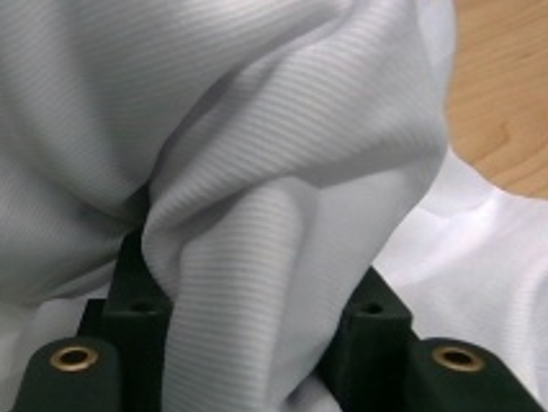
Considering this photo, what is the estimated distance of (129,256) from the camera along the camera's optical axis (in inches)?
3.50

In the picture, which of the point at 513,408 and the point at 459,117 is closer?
the point at 513,408

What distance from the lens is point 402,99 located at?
0.255 feet

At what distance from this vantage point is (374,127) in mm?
76

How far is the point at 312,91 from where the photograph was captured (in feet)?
0.230

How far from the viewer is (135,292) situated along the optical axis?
0.259ft

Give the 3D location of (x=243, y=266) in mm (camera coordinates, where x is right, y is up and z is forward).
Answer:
(-4, -8, 69)

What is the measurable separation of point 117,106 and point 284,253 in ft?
0.099

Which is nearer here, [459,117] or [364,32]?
[364,32]

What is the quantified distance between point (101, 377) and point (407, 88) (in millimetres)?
54

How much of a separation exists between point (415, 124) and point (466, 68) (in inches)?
13.26

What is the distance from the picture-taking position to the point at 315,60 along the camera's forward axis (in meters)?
0.070

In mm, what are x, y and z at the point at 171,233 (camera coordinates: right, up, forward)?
(-15, -4, 79)

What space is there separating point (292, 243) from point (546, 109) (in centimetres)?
34.9

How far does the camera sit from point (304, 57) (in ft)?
0.230

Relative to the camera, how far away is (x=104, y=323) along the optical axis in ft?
0.239

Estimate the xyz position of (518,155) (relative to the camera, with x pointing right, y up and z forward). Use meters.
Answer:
(0.134, 0.027, 0.342)

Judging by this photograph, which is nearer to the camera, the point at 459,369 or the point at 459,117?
the point at 459,369

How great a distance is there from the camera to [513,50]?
1.355 ft

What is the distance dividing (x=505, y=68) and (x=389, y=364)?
0.360 metres

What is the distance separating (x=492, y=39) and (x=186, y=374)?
40.4cm
